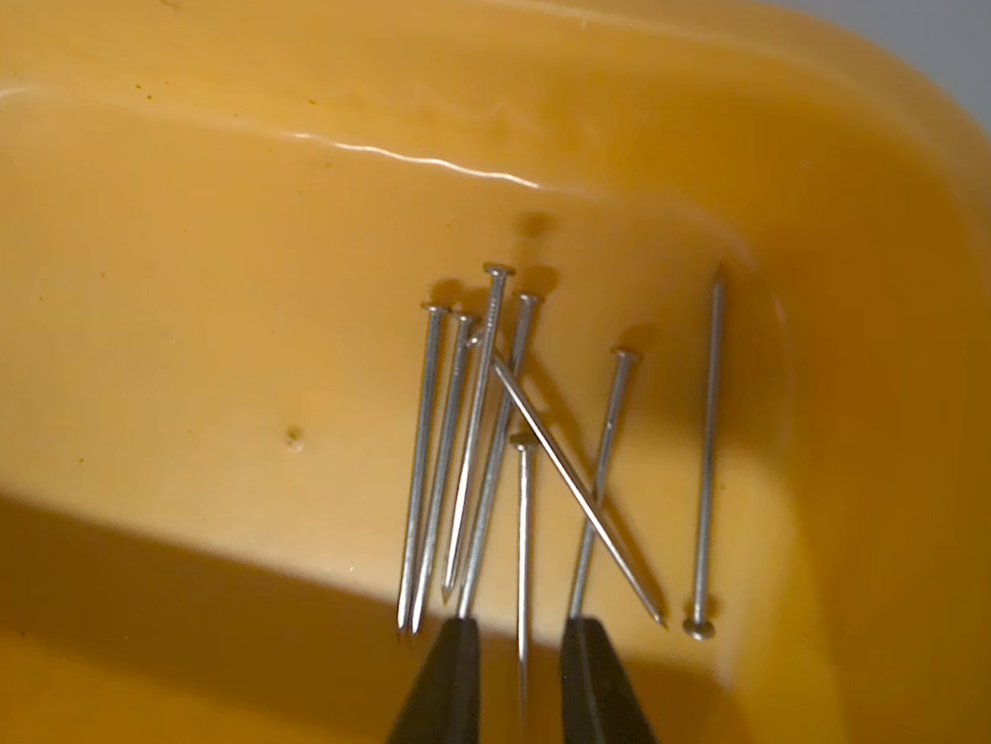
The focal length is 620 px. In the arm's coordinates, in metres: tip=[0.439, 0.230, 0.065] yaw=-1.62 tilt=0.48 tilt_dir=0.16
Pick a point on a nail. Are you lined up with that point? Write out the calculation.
Nail: pixel (628, 357)
Going straight down, the gripper lands at: (541, 536)
Offset right in the picture ≈ 0.019 m
Offset up in the picture ≈ 0.039 m
Picture right, in the arm's axes = (cos(yaw), sin(yaw)) = (cos(-1.62), sin(-1.62)) = (-0.049, -0.999)
Picture up, in the arm's axes = (-sin(yaw), cos(yaw)) = (0.999, -0.049)
Move = offset right × picture right + offset up × picture up = 0.019 × (-0.049, -0.999) + 0.039 × (0.999, -0.049) = (0.038, -0.021) m
New position = tip + move = (0.439, 0.230) + (0.038, -0.021) = (0.477, 0.209) m
Distance to move = √(0.038² + (-0.021)²) = 0.043 m
Lined up (within 0.02 m)? 0.043 ≥ 0.02, so no
